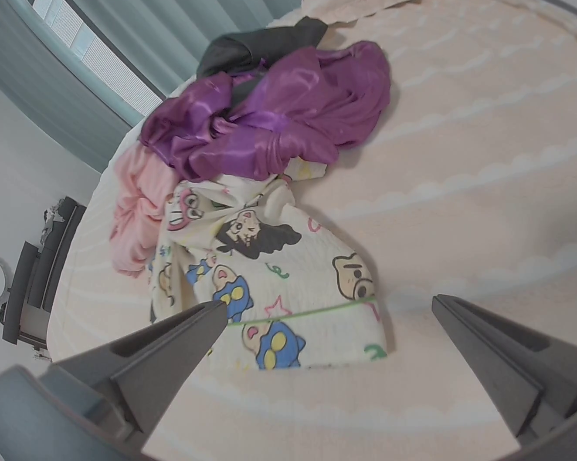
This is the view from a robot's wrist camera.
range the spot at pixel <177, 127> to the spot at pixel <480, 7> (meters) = 0.49
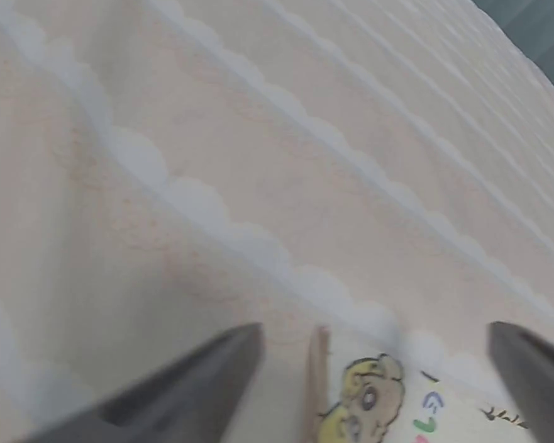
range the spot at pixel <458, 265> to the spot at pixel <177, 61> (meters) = 0.18
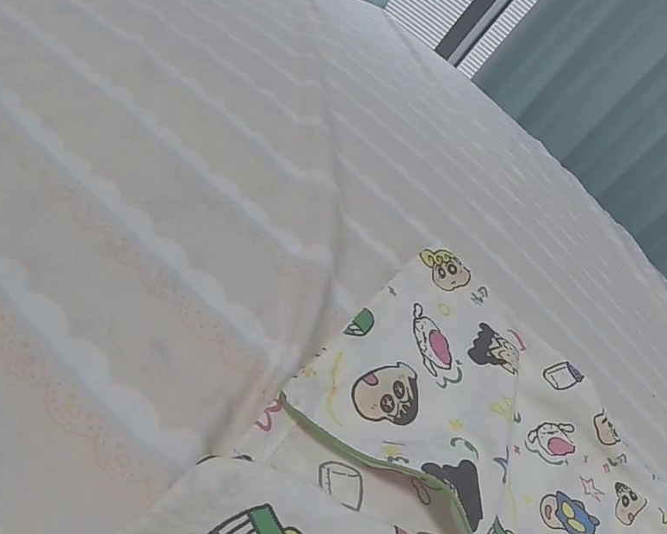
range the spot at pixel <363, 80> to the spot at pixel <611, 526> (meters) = 0.62
